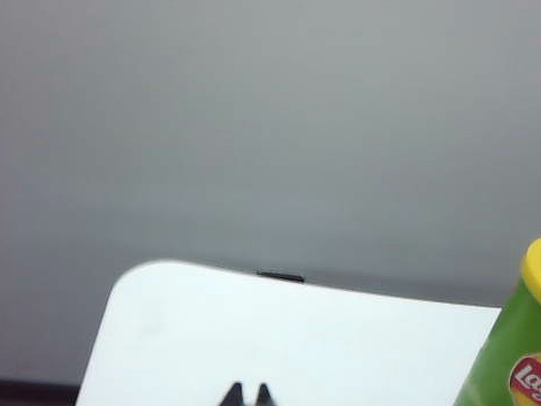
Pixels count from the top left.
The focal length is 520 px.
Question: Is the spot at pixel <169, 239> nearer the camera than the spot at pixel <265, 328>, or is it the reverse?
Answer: The spot at pixel <265, 328>, I think.

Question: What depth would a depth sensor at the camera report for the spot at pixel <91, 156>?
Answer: 0.816 metres.

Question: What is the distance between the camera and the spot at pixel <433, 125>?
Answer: The depth is 0.791 metres.

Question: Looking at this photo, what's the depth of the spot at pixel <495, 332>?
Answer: 0.252 metres, roughly.

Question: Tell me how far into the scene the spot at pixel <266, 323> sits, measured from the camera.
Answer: That's 0.454 metres.

